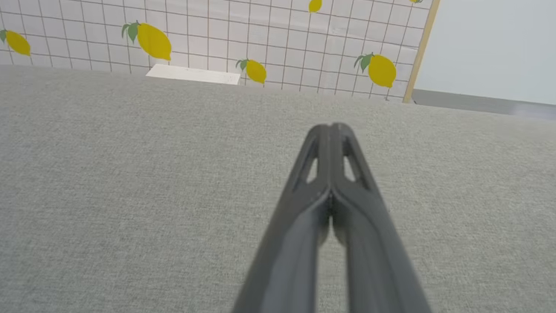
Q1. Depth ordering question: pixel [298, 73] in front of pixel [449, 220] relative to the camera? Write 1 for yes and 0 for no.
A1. 0

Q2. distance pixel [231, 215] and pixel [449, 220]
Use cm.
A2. About 16.8 centimetres

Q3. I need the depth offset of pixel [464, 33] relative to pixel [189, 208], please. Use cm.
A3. About 71.1 centimetres

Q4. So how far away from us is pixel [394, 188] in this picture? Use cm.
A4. About 30.3 centimetres

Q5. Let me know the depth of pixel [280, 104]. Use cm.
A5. About 40.8 centimetres

